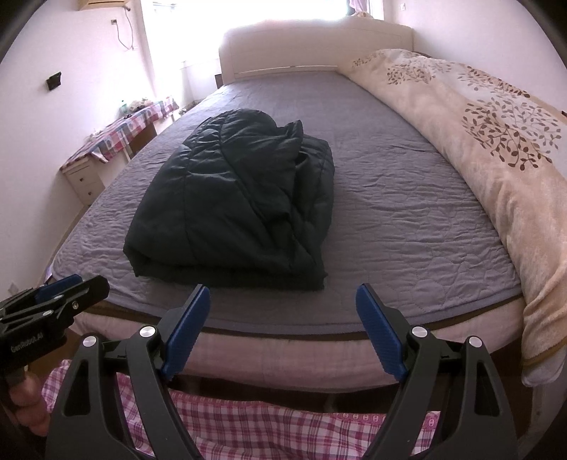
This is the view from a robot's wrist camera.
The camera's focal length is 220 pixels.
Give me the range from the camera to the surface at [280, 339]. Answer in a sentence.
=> From the lens, the surface at [280, 339] is about 24.7 cm away.
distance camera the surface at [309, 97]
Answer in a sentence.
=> In this image, the depth of the surface at [309, 97] is roughly 93.5 cm.
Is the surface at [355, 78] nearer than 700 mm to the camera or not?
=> no
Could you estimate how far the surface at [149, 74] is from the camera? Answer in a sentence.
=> Along the camera's viewing axis, the surface at [149, 74] is 220.3 cm out.
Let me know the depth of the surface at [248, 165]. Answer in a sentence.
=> From where the picture was taken, the surface at [248, 165] is about 25.6 cm away.
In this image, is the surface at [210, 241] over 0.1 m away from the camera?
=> yes
